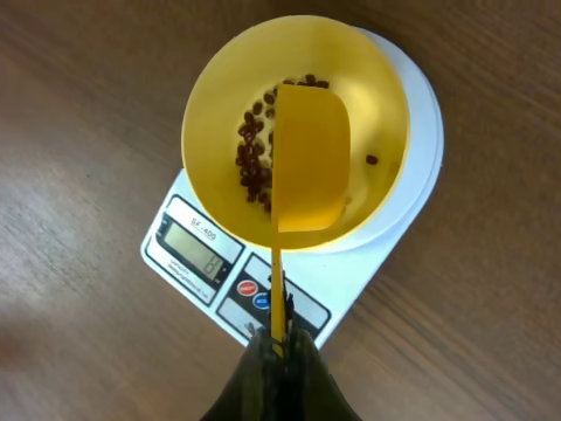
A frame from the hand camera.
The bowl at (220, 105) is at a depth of 21.8 centimeters.
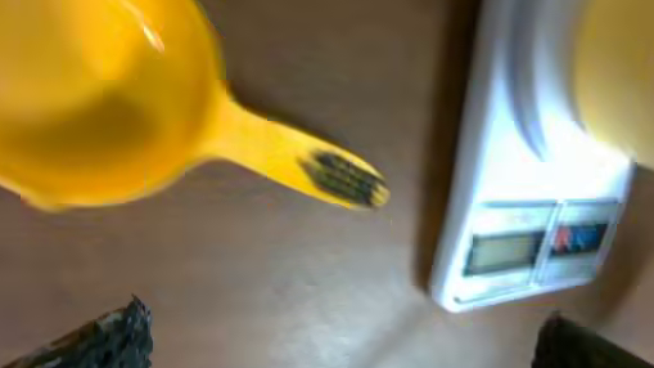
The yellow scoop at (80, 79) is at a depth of 12.7 centimeters.
